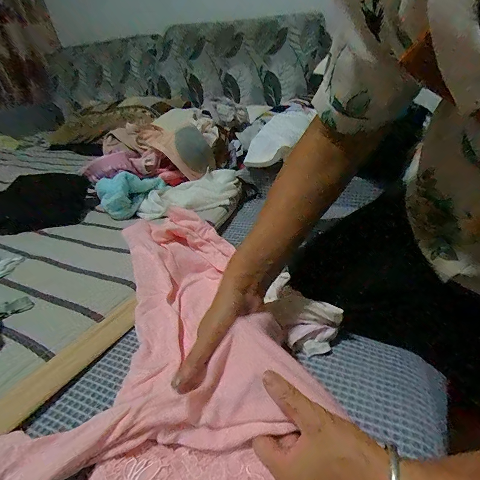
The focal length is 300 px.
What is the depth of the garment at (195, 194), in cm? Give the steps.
Opposite edges: (139, 206), (241, 185)
Actual size ≈ 26.3 cm
Apparent size = √((241 − 139)² + (206 − 185)²) = 104 px
Depth = focal length × actual size / apparent size = 300 × 26.3 / 104 = 75.9 cm
